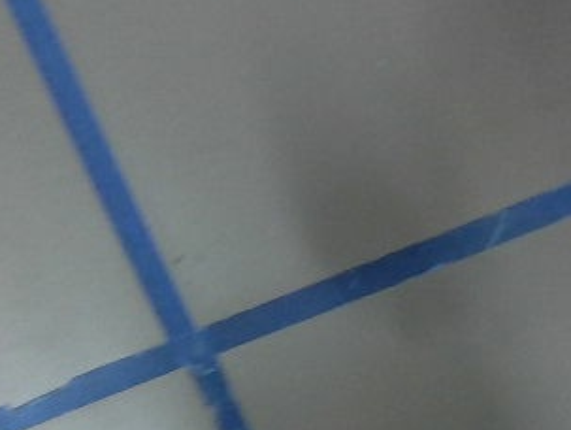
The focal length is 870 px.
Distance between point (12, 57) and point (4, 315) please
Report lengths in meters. 0.079
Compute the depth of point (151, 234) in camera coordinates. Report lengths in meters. 0.271
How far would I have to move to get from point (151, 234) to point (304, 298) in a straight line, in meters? 0.051
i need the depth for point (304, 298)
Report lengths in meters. 0.271
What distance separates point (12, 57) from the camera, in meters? 0.265
